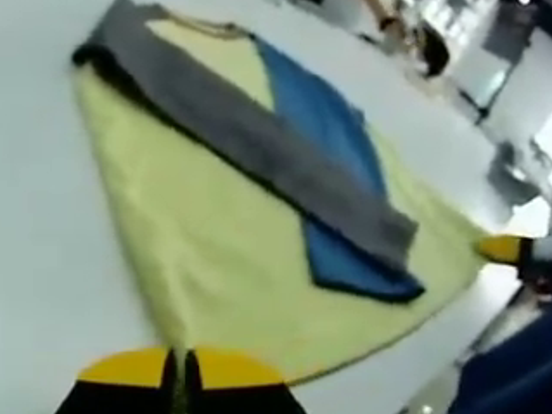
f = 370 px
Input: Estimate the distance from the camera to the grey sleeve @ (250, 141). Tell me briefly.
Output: The grey sleeve @ (250, 141) sits about 25.5 cm away.
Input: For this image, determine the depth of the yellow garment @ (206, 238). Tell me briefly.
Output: Maybe 17.3 cm.
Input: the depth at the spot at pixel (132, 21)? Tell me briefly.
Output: 30.7 cm from the camera.
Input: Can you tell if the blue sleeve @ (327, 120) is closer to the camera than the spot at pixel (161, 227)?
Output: no
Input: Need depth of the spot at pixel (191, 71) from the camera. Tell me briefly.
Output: About 29.6 cm.
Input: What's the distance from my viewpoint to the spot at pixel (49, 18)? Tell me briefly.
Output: Roughly 26.3 cm from the viewpoint.
